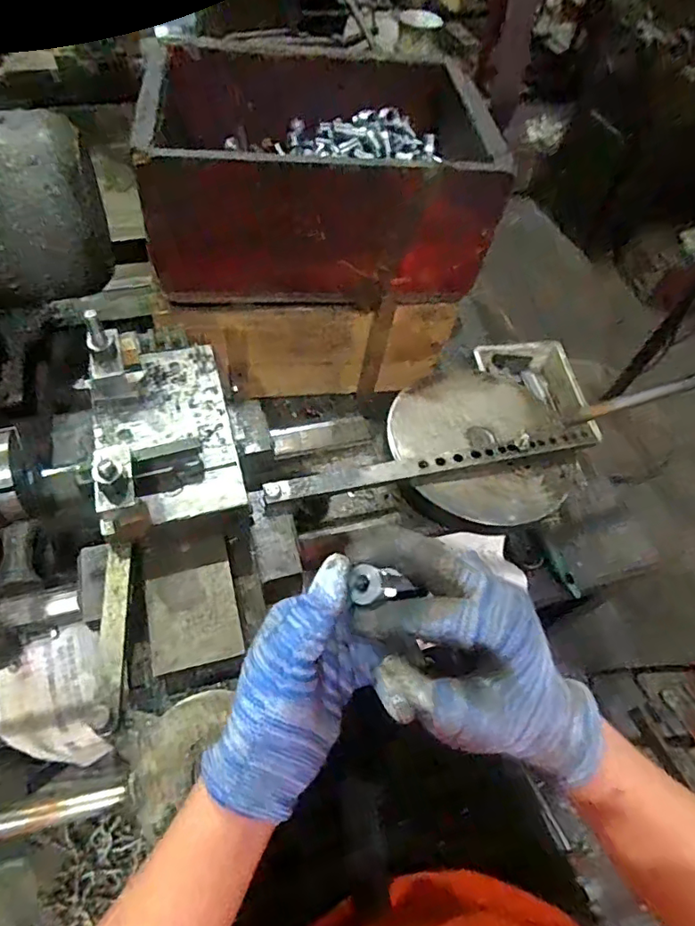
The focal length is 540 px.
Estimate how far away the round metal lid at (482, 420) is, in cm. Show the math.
Opposite edges: (387, 421), (555, 421)
True span ~ 17.0 cm
Span in pixels = 555 - 387 = 168 px
Depth = focal length * true span / span in pixels = 540 * 17.0 / 168 = 54.6 cm
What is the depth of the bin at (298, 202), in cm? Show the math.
Opposite edges: (134, 173), (512, 173)
True span ~ 40.6 cm
Span in pixels = 512 - 134 = 378 px
Depth = focal length * true span / span in pixels = 540 * 40.6 / 378 = 58.0 cm
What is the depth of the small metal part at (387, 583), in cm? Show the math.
Opposite edges: (351, 603), (424, 589)
True span ~ 4.0 cm
Span in pixels = sqrt((424 - 351)**2 + (603 - 589)**2) = 74 px
Depth = focal length * true span / span in pixels = 540 * 4.0 / 74 = 29.2 cm
